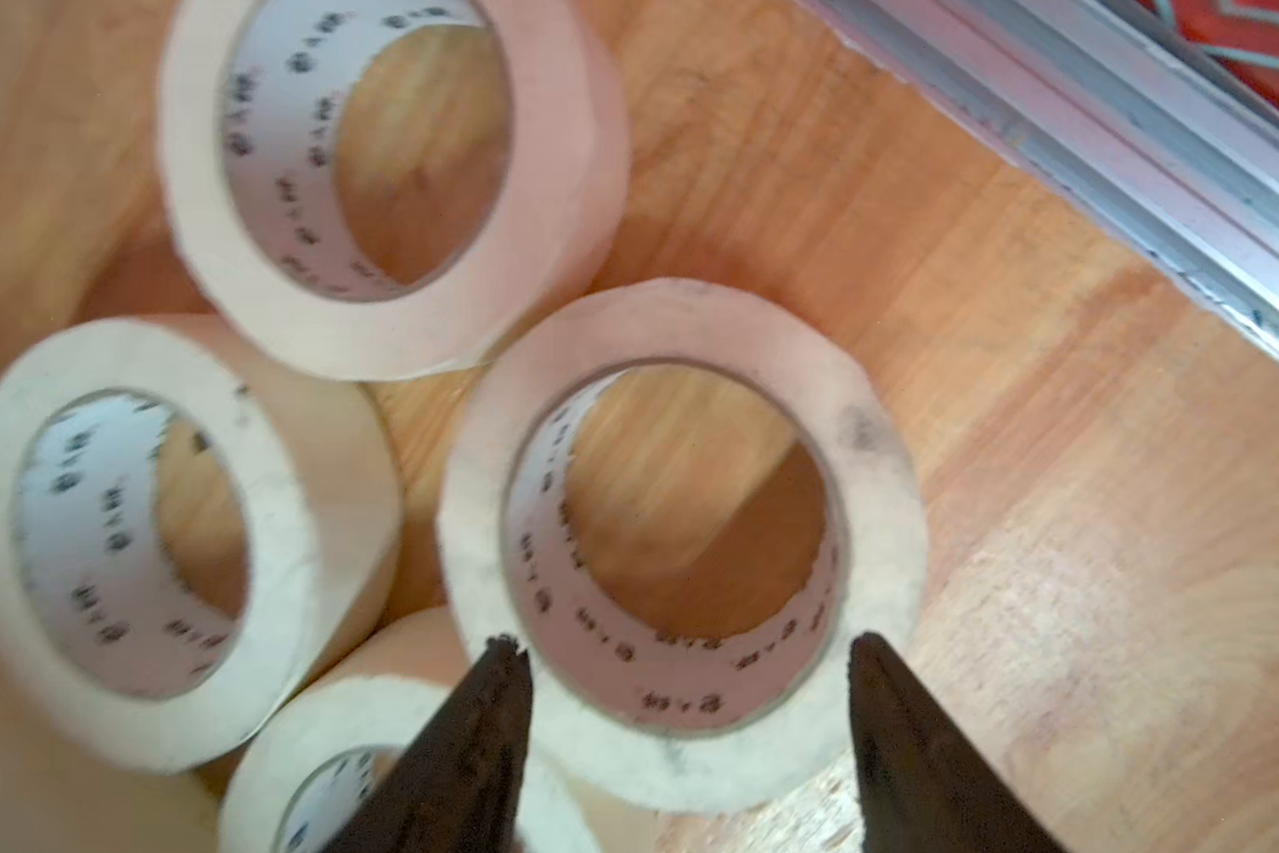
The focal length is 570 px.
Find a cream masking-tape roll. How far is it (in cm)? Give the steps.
Pixel: (161, 679)
Opposite edges: (28, 351), (310, 675)
Span in the image = sqrt((310 - 28)^2 + (675 - 351)^2) = 430 px
Real span ≈ 11.4 cm
Depth = focal length * real span / span in the image = 570 * 11.4 / 430 = 15.1 cm
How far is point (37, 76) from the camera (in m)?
0.20
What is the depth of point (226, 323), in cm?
16.4
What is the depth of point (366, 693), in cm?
14.6
